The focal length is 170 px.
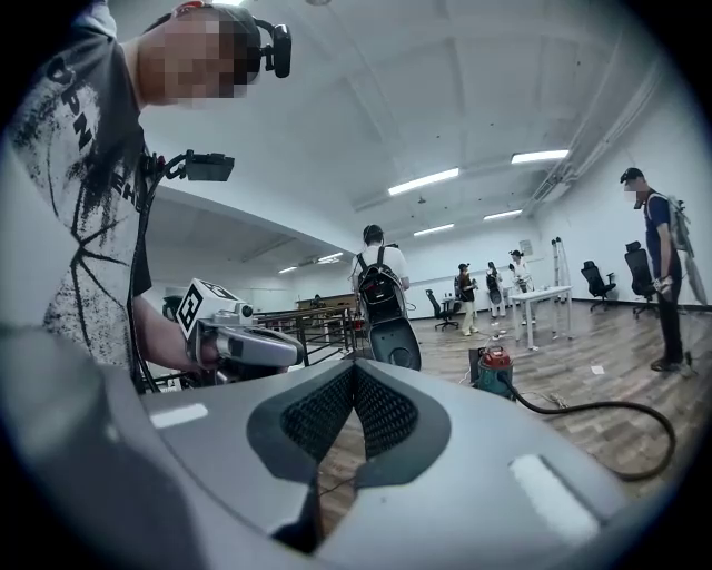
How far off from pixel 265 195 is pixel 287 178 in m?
0.664

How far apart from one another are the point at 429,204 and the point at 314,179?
323.8cm

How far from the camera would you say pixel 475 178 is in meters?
2.949

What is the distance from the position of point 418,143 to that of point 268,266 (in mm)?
6477

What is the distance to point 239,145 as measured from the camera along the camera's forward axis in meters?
1.613

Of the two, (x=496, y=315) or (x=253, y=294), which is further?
(x=253, y=294)

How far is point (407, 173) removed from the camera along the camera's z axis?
3250 mm

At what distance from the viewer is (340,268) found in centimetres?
598.7

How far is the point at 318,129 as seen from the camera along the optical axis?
2.143 metres

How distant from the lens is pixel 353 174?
325.7 cm

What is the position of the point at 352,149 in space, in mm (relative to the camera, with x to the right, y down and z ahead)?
(-50, -2395, 2625)

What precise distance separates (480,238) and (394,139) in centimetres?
449.1

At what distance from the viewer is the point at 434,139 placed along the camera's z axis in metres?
2.367

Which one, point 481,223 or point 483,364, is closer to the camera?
point 483,364

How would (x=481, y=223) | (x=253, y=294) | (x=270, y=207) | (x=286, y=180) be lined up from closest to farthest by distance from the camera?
1. (x=270, y=207)
2. (x=286, y=180)
3. (x=481, y=223)
4. (x=253, y=294)

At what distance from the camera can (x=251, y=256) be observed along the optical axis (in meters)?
6.048

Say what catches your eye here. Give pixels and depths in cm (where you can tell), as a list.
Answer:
- hose [611,404]
- vacuum cleaner [493,371]: 108.3 cm

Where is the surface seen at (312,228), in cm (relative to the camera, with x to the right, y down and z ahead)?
(-71.6, -88.7, 272.5)
